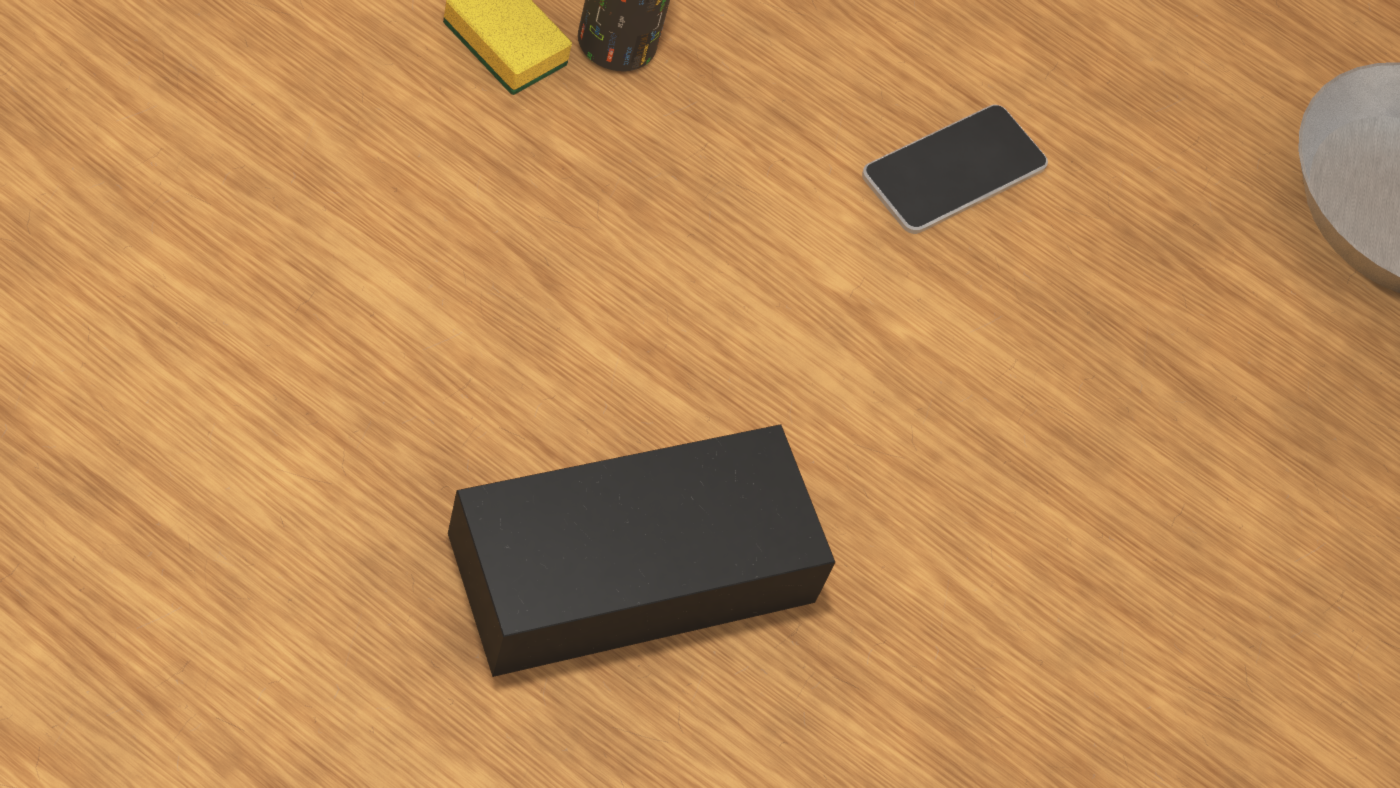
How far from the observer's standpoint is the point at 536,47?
1.92m

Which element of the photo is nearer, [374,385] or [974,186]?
[374,385]

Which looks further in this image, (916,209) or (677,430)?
(916,209)

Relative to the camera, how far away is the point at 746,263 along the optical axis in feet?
6.18

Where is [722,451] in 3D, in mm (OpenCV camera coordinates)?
(16, 41, 1711)

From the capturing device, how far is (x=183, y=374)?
1738 millimetres

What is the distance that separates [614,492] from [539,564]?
8.0cm

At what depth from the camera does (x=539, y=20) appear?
193.3cm

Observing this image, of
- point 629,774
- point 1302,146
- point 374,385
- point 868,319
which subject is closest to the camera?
point 629,774

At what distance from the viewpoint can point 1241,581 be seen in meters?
1.81

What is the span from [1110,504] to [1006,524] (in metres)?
0.09

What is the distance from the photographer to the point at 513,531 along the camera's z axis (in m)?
1.65

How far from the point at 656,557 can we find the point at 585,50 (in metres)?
0.49

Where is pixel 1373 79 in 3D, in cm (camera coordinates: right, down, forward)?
(57.9, -27.1, 206.5)

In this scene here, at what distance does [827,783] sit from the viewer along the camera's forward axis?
1665mm

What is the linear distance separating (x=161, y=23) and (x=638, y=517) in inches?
23.02

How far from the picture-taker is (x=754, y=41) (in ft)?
6.57
